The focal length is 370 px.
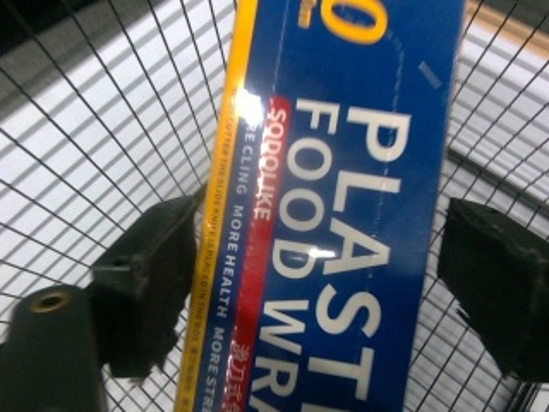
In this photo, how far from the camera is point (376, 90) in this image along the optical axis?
69 millimetres

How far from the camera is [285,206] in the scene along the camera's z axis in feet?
0.267

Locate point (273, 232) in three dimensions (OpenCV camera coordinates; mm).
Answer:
(0, 6, 83)

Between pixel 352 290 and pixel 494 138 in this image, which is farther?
pixel 494 138

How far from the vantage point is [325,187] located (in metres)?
0.083

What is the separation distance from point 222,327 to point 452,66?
0.065 meters

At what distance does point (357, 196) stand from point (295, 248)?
0.059 ft

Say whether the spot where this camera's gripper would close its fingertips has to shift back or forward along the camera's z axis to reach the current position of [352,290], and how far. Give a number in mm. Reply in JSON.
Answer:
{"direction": "back", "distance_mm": 30}

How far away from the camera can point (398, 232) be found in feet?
0.264

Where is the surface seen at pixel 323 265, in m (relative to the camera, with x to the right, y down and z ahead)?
(0.011, 0.013, 0.083)

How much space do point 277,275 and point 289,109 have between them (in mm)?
33

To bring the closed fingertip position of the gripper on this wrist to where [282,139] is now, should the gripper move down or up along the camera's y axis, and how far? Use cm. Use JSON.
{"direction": "up", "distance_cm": 2.1}

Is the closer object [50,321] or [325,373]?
[50,321]

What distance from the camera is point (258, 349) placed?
0.070m

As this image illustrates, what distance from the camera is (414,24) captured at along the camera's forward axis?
0.069 m

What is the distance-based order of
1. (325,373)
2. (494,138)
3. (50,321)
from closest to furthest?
1. (50,321)
2. (325,373)
3. (494,138)

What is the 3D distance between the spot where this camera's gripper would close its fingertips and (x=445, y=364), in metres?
0.131

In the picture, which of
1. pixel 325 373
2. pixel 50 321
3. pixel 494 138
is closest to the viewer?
pixel 50 321

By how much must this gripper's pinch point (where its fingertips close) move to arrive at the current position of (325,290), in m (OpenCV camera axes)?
(0.001, 0.010, -0.029)

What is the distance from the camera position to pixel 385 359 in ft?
0.262

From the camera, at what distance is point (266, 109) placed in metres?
0.071

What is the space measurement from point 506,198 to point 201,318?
0.719ft

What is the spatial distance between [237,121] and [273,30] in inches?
0.74

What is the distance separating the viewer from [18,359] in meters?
0.052

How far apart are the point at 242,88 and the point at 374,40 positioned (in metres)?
0.026

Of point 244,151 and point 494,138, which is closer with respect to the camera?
point 244,151

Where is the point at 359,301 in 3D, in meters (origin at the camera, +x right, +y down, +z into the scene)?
(0.019, 0.021, 0.082)
